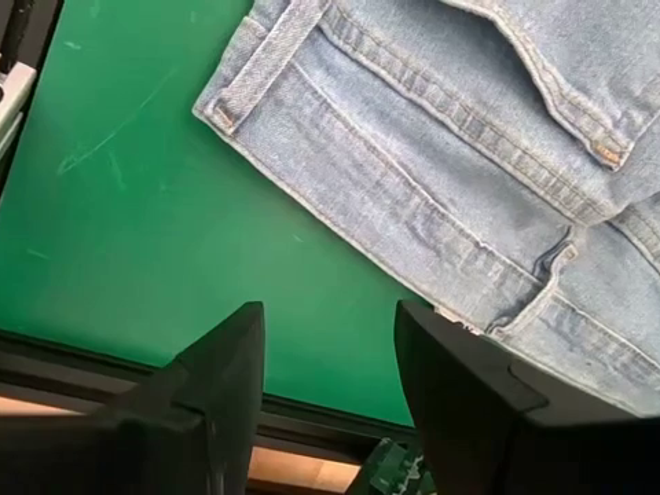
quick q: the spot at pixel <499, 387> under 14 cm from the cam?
yes

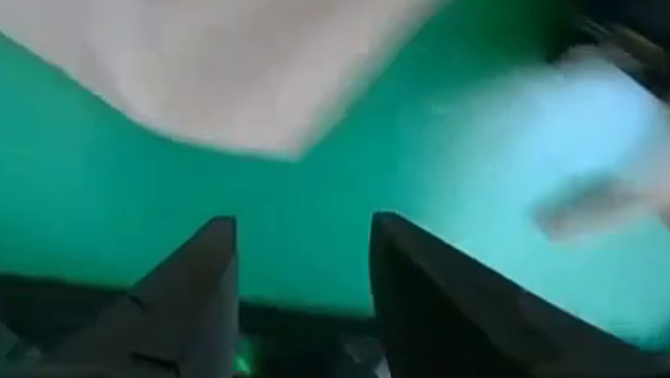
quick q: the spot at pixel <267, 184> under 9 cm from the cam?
no

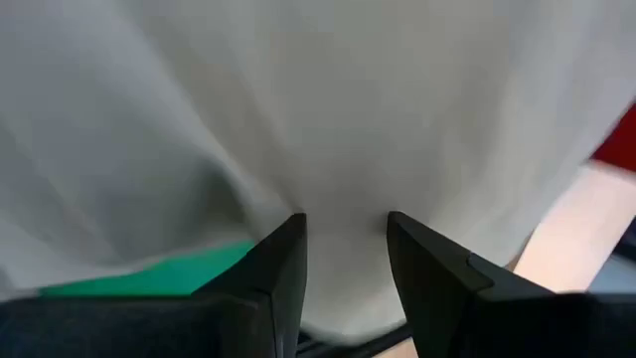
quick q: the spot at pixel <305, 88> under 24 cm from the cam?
yes

